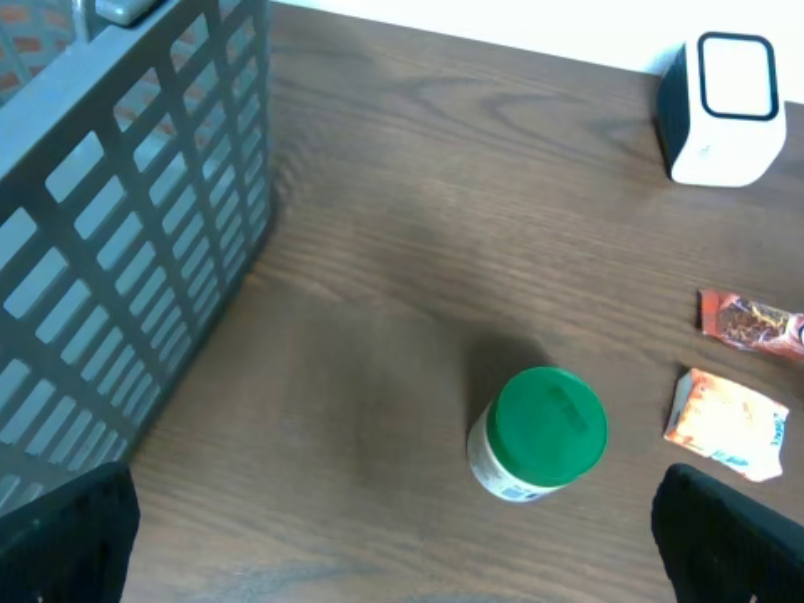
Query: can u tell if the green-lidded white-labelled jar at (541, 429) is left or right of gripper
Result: right
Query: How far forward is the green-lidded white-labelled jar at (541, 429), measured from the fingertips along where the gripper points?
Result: 17.3 cm
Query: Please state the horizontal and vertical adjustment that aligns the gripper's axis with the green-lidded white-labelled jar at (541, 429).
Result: right: 8.5 cm, then down: 12.7 cm
